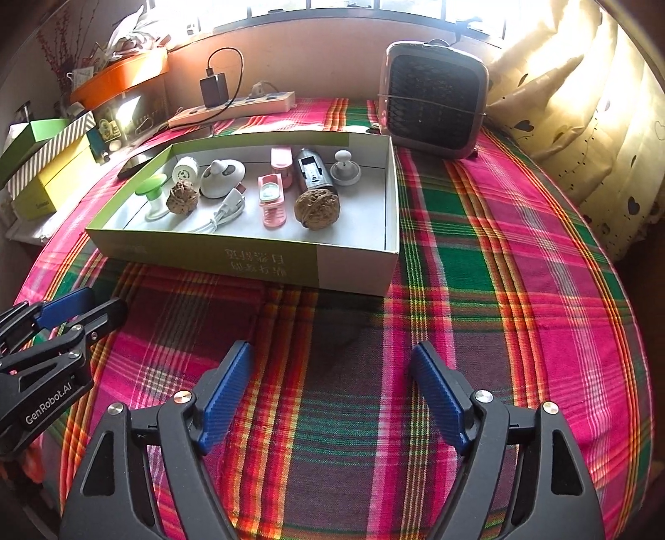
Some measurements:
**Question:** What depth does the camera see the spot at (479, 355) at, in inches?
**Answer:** 4.6 inches.

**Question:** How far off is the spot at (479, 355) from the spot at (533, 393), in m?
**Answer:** 0.045 meters.

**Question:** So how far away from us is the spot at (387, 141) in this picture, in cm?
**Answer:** 20.1 centimeters.

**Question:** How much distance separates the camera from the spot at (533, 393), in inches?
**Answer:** 3.9 inches.

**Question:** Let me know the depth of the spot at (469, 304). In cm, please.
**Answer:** 13.7 centimeters.

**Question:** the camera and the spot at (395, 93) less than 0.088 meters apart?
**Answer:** No.

